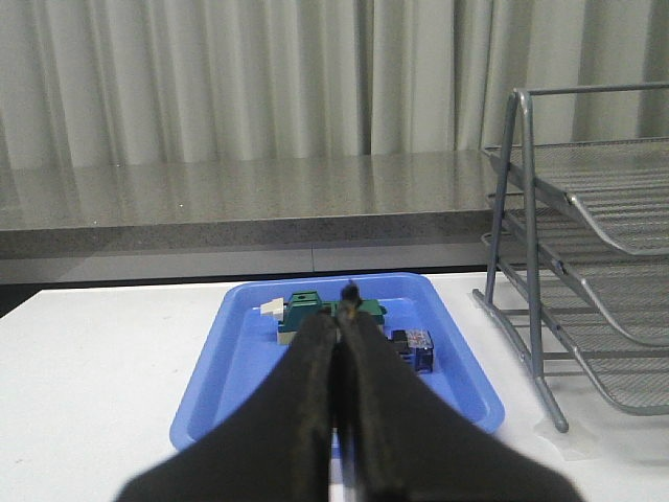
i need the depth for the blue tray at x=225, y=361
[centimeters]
52.3 cm
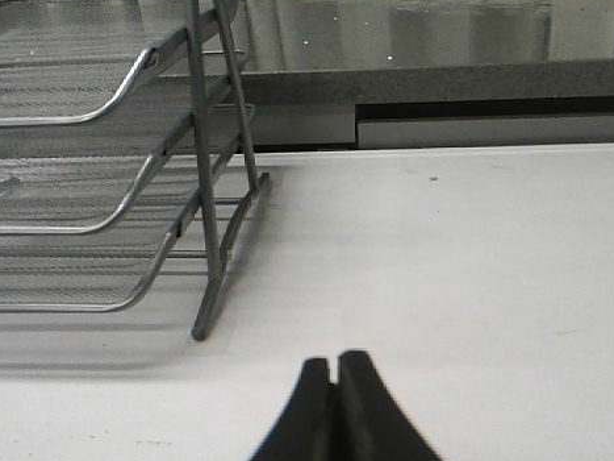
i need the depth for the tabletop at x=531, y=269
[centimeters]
49.9 cm
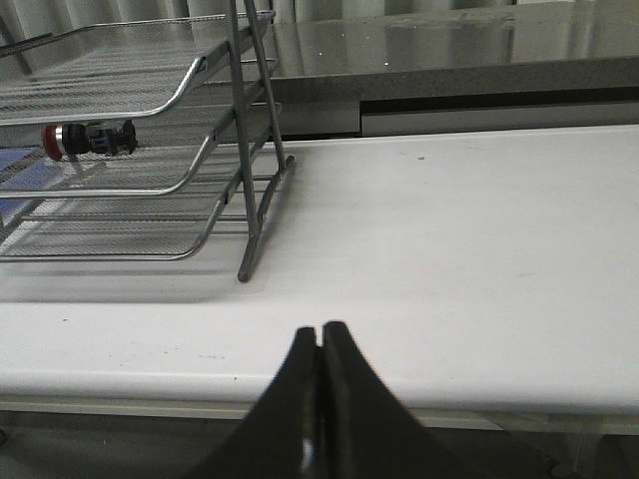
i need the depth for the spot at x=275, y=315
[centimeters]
40.3 cm
